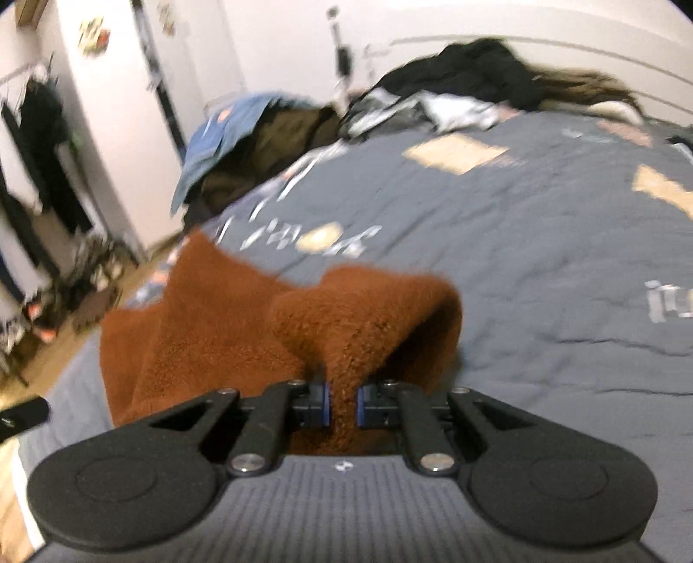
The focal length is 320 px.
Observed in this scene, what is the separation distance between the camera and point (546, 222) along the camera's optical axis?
1.240 ft

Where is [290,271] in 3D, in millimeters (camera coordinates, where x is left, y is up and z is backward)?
(64, 25, -395)

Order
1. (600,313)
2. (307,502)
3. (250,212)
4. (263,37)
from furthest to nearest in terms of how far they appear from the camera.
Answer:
(263,37), (250,212), (600,313), (307,502)

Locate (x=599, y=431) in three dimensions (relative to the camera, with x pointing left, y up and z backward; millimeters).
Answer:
(-198, -108, -172)

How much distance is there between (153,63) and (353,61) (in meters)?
1.083

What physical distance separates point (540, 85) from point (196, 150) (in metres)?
1.219

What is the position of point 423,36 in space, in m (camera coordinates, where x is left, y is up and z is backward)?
(-0.399, 1.260, -1.190)

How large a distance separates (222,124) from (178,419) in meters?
0.949

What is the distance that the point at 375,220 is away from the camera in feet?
1.487

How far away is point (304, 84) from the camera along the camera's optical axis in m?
1.699

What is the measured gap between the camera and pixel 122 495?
1.51 inches

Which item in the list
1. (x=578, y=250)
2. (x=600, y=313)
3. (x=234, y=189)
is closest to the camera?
(x=600, y=313)

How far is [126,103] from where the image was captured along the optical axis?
43.45 inches

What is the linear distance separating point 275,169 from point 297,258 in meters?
0.563

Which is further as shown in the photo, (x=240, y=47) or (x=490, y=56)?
(x=240, y=47)

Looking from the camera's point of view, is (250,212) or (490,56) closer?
(250,212)

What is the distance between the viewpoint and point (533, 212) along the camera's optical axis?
40.1 centimetres

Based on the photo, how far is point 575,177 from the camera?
0.471m

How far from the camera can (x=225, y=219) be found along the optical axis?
0.559m

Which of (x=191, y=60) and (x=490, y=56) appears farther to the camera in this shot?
(x=191, y=60)

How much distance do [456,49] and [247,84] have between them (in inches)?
57.08

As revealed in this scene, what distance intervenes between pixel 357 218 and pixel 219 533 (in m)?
0.457

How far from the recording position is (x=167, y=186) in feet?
4.758
